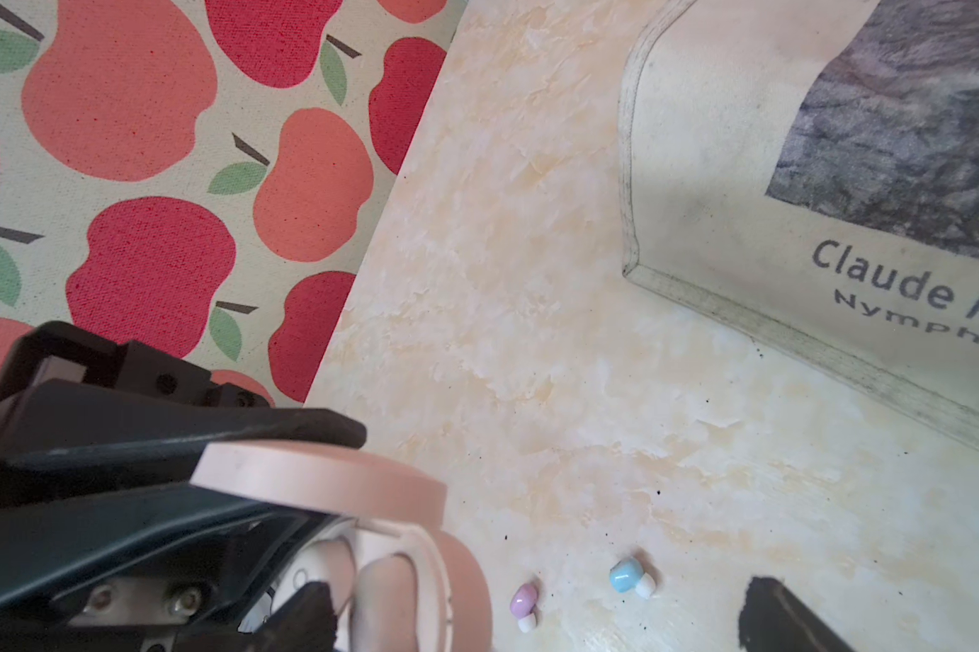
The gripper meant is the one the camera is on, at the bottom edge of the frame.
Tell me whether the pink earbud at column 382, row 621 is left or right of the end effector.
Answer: left
